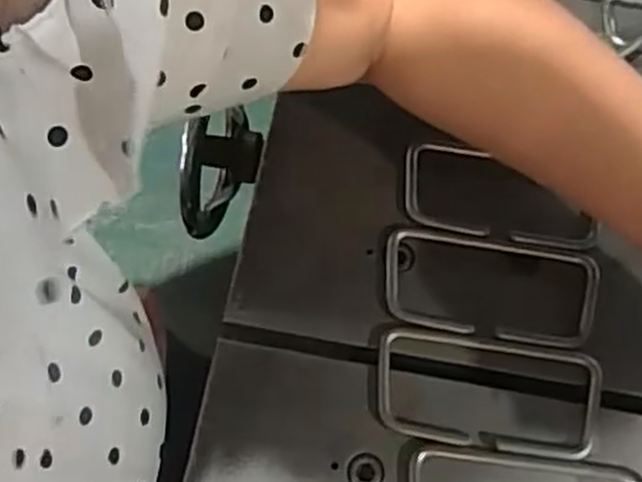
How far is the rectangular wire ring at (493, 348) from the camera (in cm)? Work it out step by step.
Edges: (375, 377), (597, 412)
Actual size ≈ 10.7 cm
Size in pixels = √((597 − 375)² + (412 − 377)²) = 225 px
Focal length ≈ 760 px
Distance = focal length × actual size / size in pixels = 760 × 10.7 / 225 = 36.1 cm
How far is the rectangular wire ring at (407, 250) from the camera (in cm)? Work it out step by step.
Edges: (383, 273), (596, 305)
Actual size ≈ 10.9 cm
Size in pixels = √((596 − 383)² + (305 − 273)²) = 215 px
Distance = focal length × actual size / size in pixels = 760 × 10.9 / 215 = 38.5 cm
